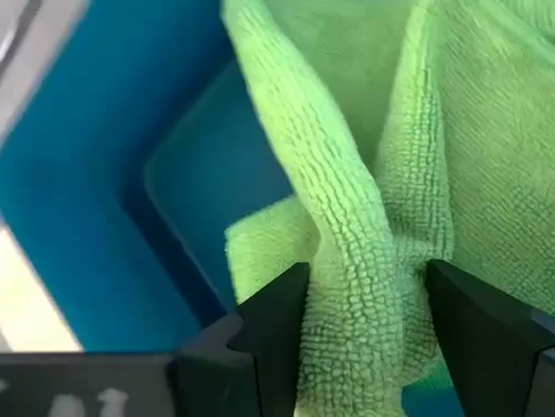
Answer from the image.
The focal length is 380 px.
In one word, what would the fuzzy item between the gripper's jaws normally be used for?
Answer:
Cleaning
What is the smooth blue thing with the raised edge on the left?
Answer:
It looks like a blue plastic tray or bin.
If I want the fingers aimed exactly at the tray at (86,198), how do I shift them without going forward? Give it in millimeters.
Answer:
127 millimeters left, 2 millimeters up.
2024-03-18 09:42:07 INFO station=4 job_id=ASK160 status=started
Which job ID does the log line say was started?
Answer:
ASK160
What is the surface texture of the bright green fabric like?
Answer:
It has a nubby, looped texture with rows of tiny bumps.
